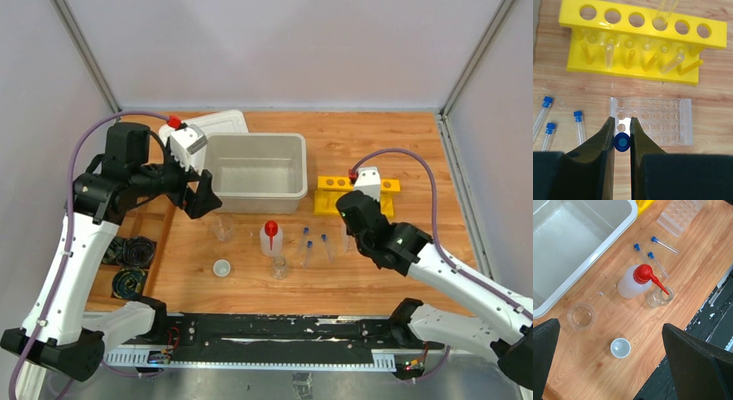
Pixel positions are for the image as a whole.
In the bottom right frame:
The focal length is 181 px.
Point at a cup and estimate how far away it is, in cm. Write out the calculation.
Pixel: (620, 347)
Edges: (610, 348), (631, 348)
Size in the image = 631 − 610 = 21 px
Actual size ≈ 4.6 cm
Distance = focal length × actual size ÷ size in the image = 181 × 4.6 ÷ 21 = 39.6 cm
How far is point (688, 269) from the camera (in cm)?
49.2
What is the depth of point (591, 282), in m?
0.452
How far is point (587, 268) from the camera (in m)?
0.308
